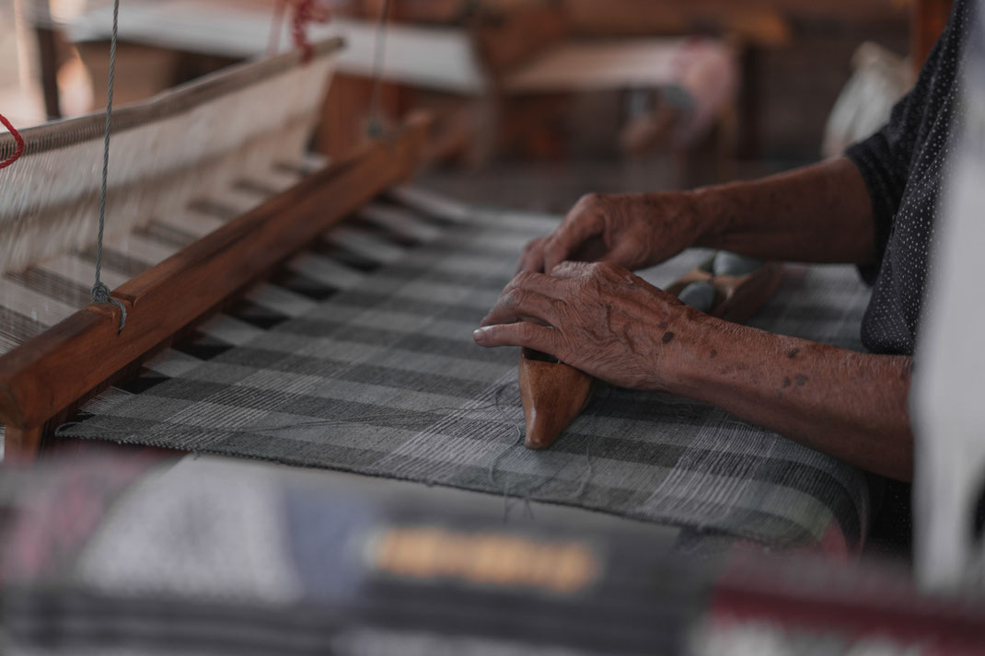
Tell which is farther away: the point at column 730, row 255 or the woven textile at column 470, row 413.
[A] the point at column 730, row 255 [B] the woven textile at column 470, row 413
A
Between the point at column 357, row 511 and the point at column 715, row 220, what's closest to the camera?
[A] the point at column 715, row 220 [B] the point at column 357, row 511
B
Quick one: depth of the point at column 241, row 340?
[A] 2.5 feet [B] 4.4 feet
B
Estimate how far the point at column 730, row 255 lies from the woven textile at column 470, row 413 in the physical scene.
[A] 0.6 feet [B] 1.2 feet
B
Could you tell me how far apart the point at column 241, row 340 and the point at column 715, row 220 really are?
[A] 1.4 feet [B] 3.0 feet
A
